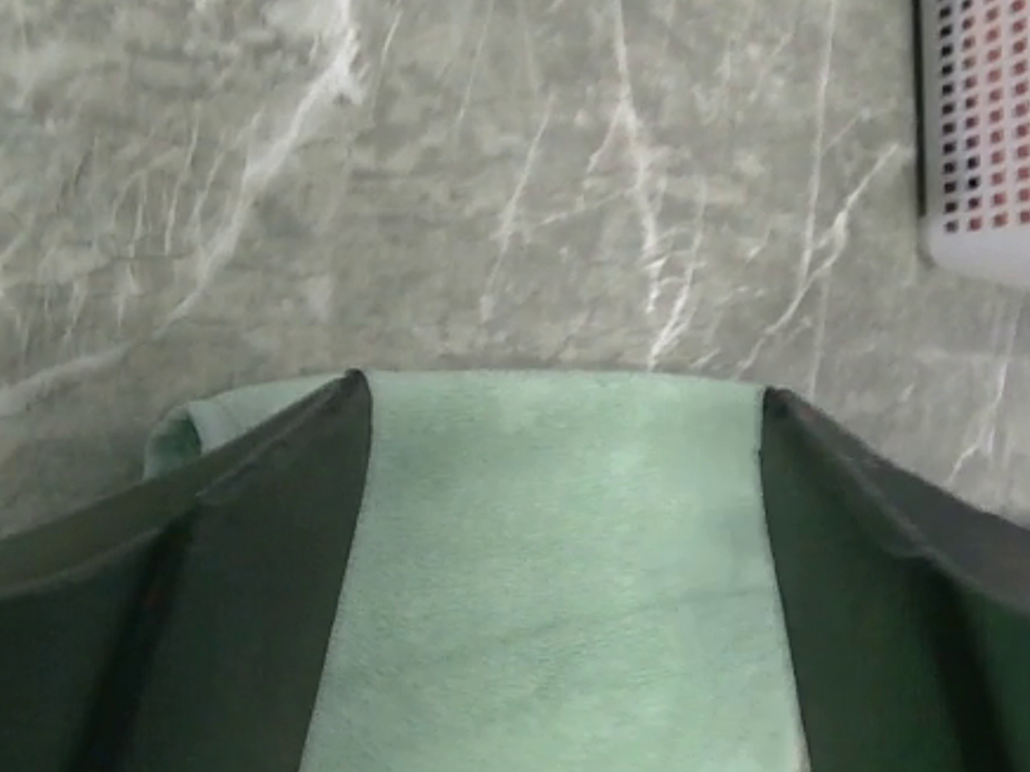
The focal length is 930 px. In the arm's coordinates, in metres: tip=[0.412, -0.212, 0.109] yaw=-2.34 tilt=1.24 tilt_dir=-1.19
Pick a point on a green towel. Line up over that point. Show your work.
Green towel: at (558, 671)
Spot straight below the gripper: (252, 412)
Gap right in the image: about 0.106 m
Gap up in the image: about -0.075 m
Image right, in the arm's axes = (cos(yaw), sin(yaw)) = (cos(-2.34), sin(-2.34)) = (-0.696, -0.718)
Image up, in the arm's axes = (-sin(yaw), cos(yaw)) = (0.718, -0.696)
Move = gap right * image right + gap up * image up = 0.106 * (-0.696, -0.718) + (-0.075) * (0.718, -0.696) = (-0.128, -0.024) m
Target = tip + move = (0.412, -0.212) + (-0.128, -0.024) = (0.284, -0.236) m
Length of the move = sqrt((-0.128)^2 + (-0.024)^2) = 0.130 m
Lined up before moving (within 0.02 m)? 0.130 >= 0.02, so no
